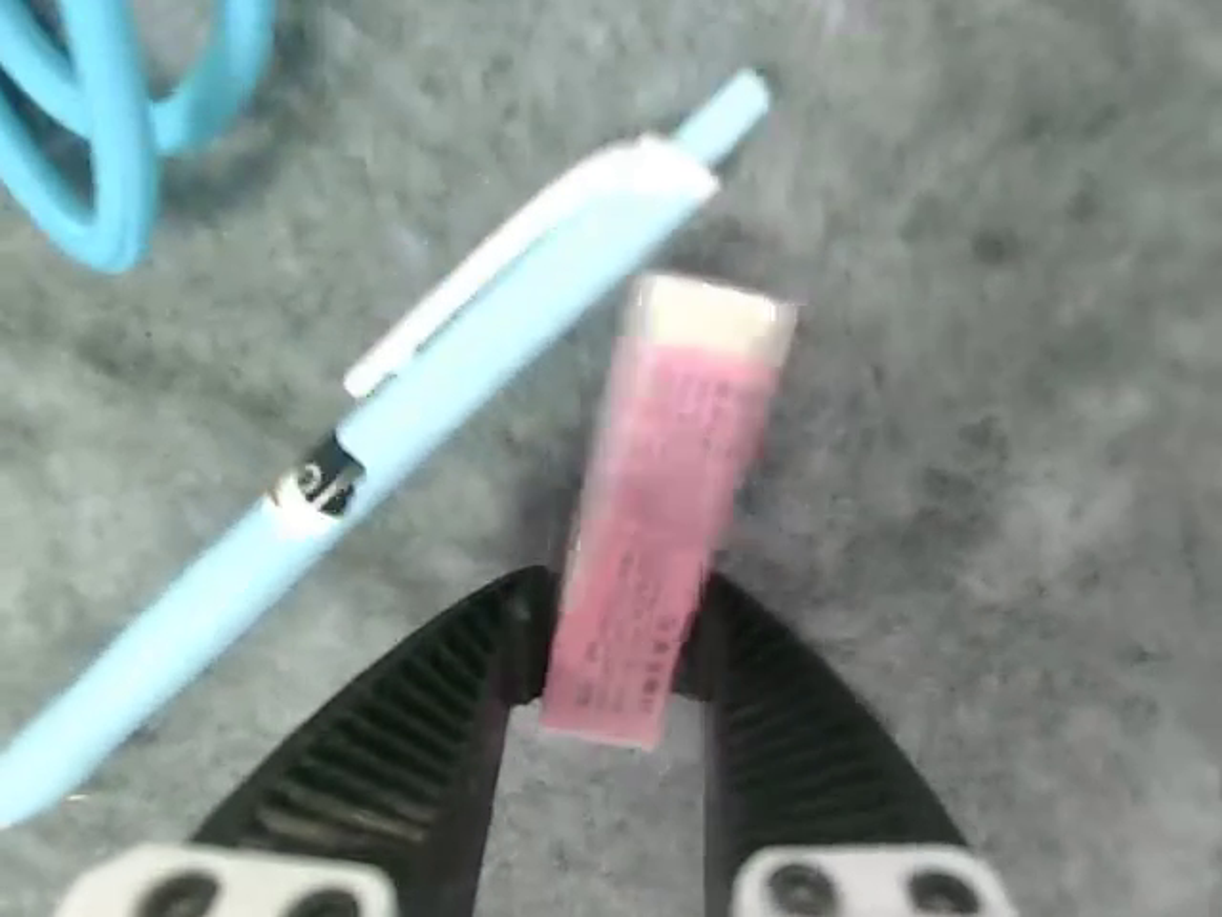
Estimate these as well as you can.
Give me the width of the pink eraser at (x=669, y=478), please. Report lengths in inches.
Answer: 0.7 inches
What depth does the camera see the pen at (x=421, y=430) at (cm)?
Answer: 10.6 centimetres
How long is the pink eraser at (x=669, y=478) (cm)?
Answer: 6.0 centimetres
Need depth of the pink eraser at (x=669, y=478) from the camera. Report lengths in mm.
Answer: 102 millimetres
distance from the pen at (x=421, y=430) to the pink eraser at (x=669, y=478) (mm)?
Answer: 31 millimetres
